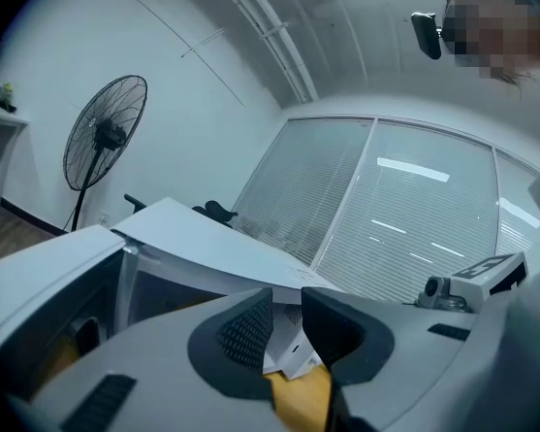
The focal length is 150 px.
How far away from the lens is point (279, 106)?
1826 mm

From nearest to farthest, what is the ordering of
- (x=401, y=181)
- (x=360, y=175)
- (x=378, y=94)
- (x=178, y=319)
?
(x=178, y=319)
(x=401, y=181)
(x=360, y=175)
(x=378, y=94)

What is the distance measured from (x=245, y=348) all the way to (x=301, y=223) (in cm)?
106.0

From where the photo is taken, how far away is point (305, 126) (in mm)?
1500

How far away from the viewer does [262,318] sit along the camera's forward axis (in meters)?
0.090

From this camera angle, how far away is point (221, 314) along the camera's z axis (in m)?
0.069

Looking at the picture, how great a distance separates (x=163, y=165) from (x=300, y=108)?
5.848ft

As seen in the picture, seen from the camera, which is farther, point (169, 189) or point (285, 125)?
point (285, 125)

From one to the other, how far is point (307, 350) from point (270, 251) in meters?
0.256

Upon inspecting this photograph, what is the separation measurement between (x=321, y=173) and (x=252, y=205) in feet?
2.420

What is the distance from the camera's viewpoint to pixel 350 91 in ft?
4.367

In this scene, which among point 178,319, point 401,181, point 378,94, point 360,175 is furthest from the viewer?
point 378,94

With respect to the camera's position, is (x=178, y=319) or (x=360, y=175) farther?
(x=360, y=175)

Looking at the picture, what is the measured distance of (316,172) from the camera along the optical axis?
119.2 centimetres

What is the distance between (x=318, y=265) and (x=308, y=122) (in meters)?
1.547

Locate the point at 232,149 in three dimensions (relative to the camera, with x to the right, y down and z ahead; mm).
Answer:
(-430, -742, 1542)

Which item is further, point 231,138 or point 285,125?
point 285,125

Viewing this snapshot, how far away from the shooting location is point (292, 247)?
42.38 inches

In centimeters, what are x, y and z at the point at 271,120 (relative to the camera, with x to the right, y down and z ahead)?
(0.4, -129.8, 180.0)

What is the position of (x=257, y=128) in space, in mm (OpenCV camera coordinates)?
(-175, -1092, 1685)

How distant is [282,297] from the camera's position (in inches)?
7.70

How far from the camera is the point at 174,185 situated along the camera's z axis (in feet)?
4.199

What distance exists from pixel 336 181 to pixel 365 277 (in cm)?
72.4
